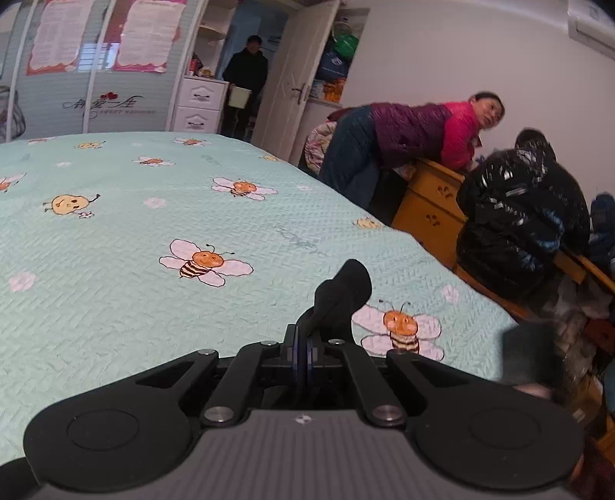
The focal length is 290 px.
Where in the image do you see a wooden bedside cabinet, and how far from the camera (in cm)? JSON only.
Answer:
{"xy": [431, 208], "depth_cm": 127.0}

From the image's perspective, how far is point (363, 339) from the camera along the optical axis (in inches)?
15.48

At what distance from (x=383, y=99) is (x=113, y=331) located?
2.290 meters

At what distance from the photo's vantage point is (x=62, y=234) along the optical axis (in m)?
0.371

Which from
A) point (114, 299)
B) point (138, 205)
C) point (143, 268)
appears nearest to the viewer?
point (114, 299)

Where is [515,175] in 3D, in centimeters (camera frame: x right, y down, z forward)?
(68.0, -27.5, 70.5)

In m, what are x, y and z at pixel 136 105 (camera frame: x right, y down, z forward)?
(-1.239, -1.161, 1.635)

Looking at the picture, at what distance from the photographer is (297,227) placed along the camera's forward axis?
0.653m

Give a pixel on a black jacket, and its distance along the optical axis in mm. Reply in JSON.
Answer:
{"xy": [519, 227], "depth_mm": 716}

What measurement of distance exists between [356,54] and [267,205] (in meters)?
2.220

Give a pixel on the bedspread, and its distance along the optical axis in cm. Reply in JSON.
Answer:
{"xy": [115, 231], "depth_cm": 43.4}

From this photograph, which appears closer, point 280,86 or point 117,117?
point 117,117

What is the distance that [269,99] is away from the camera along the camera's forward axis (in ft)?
8.963

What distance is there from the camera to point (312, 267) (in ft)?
1.719

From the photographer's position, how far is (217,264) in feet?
1.472

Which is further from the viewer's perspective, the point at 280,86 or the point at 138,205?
the point at 280,86

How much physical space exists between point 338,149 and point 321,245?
81.3 cm

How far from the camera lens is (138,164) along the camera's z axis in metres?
0.734

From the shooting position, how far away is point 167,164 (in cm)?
79.4

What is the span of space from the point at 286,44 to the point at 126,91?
180.5 centimetres
